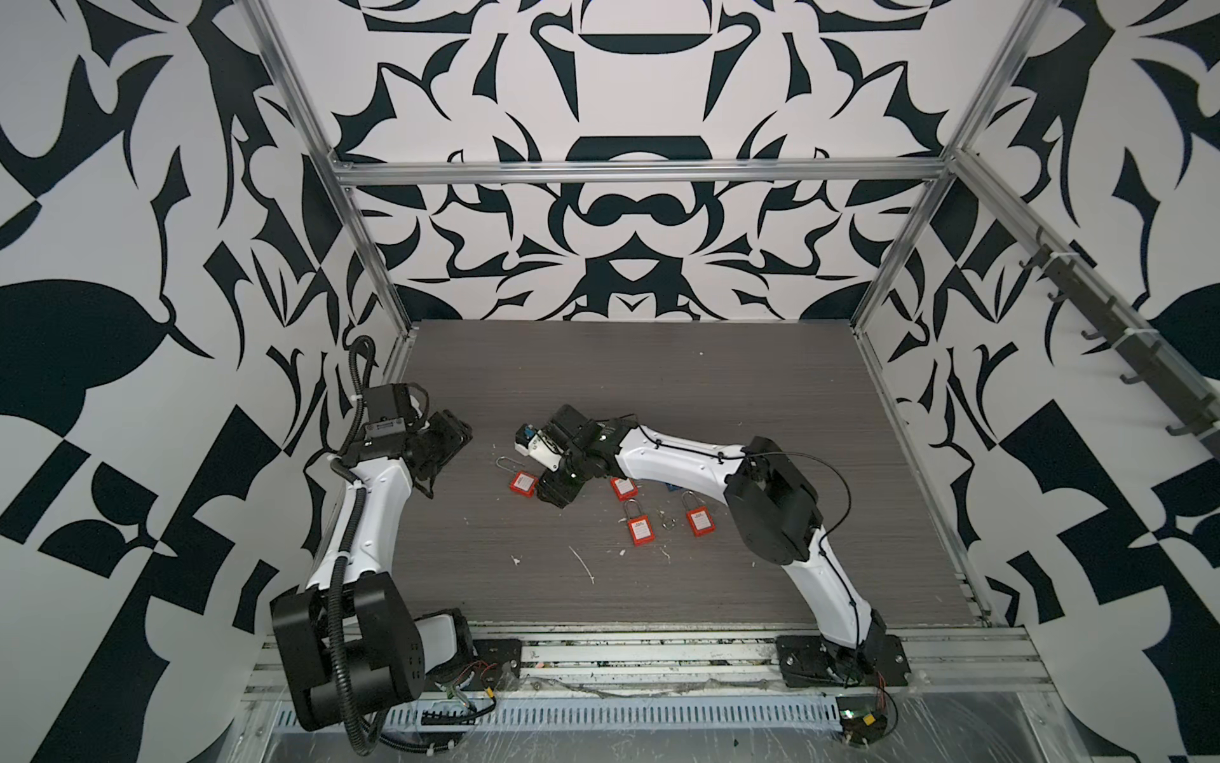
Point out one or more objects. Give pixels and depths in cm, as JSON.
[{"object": "small electronics board", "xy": [863, 719], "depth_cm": 71.4}, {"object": "white slotted cable duct", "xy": [574, 713], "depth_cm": 71.5}, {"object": "aluminium base rail", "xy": [853, 662], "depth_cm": 65.1}, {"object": "black hook rail", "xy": [1073, 283], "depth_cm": 66.6}, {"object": "black corrugated cable hose", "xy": [340, 467], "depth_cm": 60.1}]
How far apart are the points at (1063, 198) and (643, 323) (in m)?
0.816
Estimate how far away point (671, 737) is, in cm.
69.7
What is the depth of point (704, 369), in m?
1.185
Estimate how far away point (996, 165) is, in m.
0.858
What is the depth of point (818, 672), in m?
0.743
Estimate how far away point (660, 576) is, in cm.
85.3
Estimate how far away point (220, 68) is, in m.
0.718
